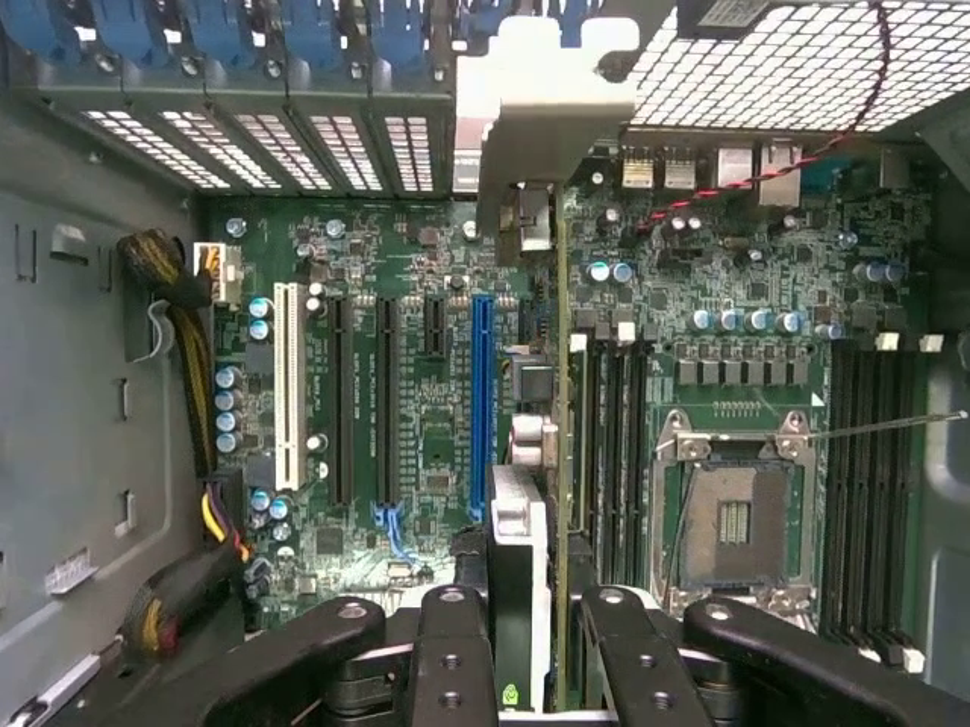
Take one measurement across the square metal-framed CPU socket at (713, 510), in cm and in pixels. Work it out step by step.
Actual size: about 7.7 cm
Opposite edges: (650, 510), (814, 512)
Apparent size = sqrt((814 - 650)^2 + (512 - 510)^2) = 164 px
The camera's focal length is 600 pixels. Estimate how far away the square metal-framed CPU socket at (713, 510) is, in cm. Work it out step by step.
Distance from the camera = focal length * actual size / apparent size = 600 * 7.7 / 164 = 28.2 cm
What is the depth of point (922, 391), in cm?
27.3
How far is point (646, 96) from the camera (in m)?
0.20
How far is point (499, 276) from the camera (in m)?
0.26
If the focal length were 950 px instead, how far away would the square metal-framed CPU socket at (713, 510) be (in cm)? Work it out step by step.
Distance from the camera = focal length * actual size / apparent size = 950 * 7.7 / 164 = 44.6 cm
